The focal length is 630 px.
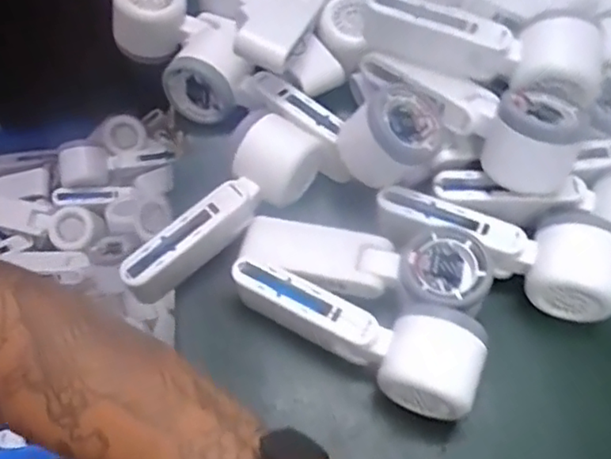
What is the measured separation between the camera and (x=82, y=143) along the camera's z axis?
2.517 ft

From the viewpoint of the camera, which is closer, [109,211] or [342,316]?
[342,316]

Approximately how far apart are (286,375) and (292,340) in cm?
2.3

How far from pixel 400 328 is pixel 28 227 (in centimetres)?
53.3

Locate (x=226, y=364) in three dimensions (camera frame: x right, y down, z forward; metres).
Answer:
(-0.055, 0.094, 0.442)

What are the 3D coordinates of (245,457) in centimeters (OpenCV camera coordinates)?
(-2.7, 10.4, 28.9)

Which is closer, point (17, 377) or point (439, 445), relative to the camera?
point (17, 377)

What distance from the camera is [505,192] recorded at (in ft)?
1.44

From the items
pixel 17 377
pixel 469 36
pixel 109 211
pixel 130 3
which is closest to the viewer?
pixel 17 377

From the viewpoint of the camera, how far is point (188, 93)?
1.593 feet

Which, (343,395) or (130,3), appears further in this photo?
(130,3)

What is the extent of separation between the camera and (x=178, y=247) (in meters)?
0.41

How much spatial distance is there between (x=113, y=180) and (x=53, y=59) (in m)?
0.15

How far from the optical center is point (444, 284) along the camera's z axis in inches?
15.52

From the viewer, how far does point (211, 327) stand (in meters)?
0.45

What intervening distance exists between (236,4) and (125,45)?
0.314ft

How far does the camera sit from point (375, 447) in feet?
1.30

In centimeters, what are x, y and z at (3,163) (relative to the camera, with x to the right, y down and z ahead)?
(-39.7, -8.7, 83.1)

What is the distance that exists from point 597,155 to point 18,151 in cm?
70.1

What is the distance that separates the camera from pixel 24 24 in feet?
2.18

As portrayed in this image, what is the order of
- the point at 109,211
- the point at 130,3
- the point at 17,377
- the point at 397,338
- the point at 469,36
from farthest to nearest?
1. the point at 109,211
2. the point at 130,3
3. the point at 469,36
4. the point at 397,338
5. the point at 17,377

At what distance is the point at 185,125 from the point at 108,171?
30.2cm

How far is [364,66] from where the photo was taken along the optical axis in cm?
46.7
